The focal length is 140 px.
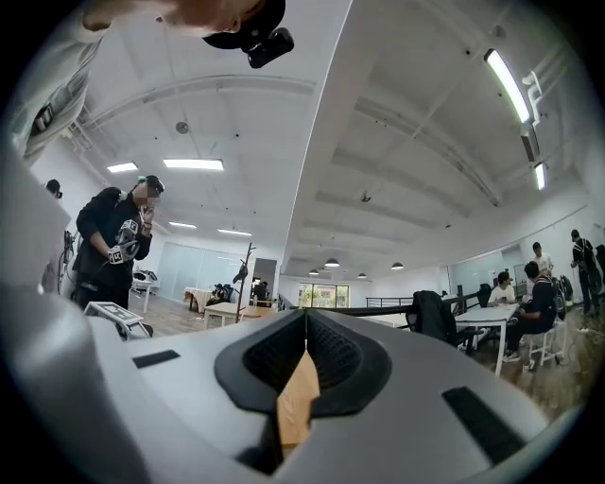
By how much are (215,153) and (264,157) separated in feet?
3.495

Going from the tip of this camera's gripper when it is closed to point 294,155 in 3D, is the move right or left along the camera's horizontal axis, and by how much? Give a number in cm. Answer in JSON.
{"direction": "left", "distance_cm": 20.6}

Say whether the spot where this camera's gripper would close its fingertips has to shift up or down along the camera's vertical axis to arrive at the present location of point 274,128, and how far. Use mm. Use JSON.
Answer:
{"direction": "up", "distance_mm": 1911}

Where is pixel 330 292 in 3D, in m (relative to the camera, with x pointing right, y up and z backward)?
(1.150, -2.406, -6.378)

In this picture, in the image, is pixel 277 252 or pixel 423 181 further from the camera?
pixel 277 252

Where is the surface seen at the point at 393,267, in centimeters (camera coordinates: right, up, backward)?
(355.2, -106.2, -520.9)

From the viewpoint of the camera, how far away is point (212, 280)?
15.167 ft

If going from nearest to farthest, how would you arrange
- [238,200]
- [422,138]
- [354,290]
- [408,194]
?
[422,138] < [408,194] < [238,200] < [354,290]

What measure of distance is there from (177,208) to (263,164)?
4.447m

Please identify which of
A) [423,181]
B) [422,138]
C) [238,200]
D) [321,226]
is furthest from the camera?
[321,226]

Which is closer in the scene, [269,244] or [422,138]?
[422,138]

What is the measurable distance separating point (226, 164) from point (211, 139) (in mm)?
652

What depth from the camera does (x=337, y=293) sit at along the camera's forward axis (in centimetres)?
641.0

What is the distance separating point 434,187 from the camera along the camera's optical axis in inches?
102.00

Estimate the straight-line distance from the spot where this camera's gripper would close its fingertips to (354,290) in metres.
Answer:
7.350

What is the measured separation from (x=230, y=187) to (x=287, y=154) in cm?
195.0

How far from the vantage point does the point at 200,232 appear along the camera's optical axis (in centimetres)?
515.1

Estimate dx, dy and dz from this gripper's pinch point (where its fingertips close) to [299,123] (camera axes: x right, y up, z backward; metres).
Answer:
(-0.094, 1.906, -1.784)

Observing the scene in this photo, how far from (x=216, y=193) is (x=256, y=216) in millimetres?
1602

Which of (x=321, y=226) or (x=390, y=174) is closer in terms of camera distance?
(x=390, y=174)

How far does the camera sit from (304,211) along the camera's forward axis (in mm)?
1763

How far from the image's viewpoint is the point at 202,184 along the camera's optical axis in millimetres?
3296

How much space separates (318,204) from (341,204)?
643mm

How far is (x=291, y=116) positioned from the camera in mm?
1787

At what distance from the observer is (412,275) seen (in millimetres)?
5332

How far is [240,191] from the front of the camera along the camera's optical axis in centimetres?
361.2

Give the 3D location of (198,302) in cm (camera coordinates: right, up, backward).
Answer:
(-326.7, -189.3, -355.8)
